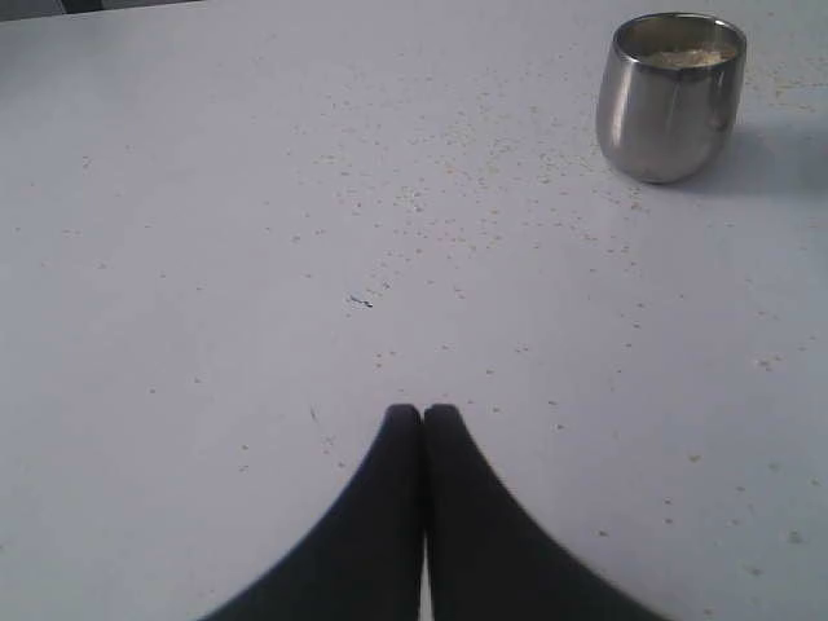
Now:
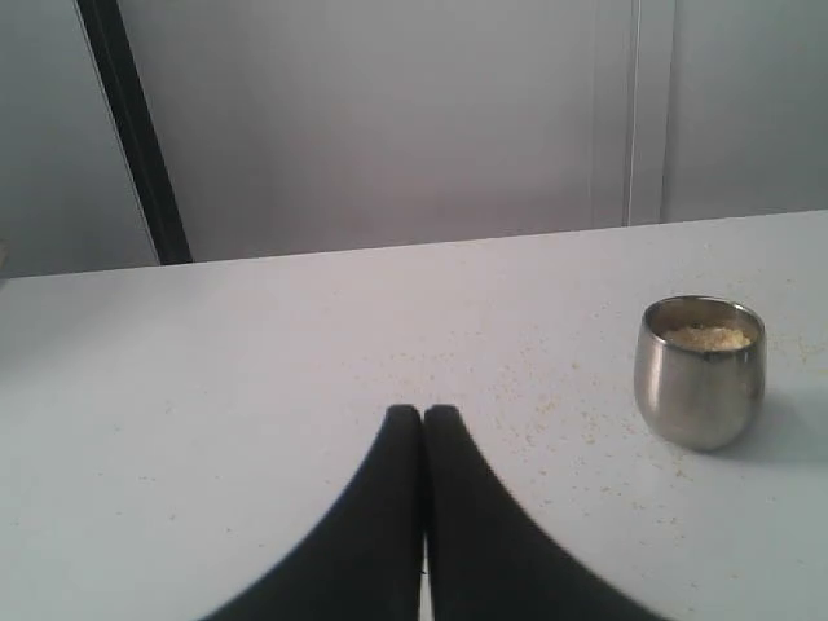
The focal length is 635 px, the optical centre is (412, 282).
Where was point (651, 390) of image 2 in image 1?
[616, 118]
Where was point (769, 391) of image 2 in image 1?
[738, 121]
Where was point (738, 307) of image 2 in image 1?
[719, 23]
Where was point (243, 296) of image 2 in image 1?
[163, 46]
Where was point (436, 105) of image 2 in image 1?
out of view
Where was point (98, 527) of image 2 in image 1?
[21, 279]
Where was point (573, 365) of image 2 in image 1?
[533, 108]
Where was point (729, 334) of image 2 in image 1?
[705, 55]
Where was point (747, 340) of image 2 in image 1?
[724, 60]
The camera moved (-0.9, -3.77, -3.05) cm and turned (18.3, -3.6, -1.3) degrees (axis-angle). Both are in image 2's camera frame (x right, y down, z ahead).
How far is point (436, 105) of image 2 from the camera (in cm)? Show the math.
Match in image 1: out of view, so can't triangulate
Estimated depth ~ 104.1 cm
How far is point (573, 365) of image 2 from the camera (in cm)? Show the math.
Match in image 1: (533, 108)
Lens distortion: small
With the camera's turn undone = (533, 108) rotated by (-18.3, 3.6, 1.3) degrees = (572, 317)
Disparity in y = 317 - 365 = -48 px
Pixels from centre = 317 - 282 = 35 px
Depth = (focal length * move down - pixels from centre * move ahead) / disparity = (635 * (-3.77) - 35 * (-3.05)) / (-48) = (-2393.95 - (-106.75)) / (-48) = -2287.2 / (-48) = 47.6 cm
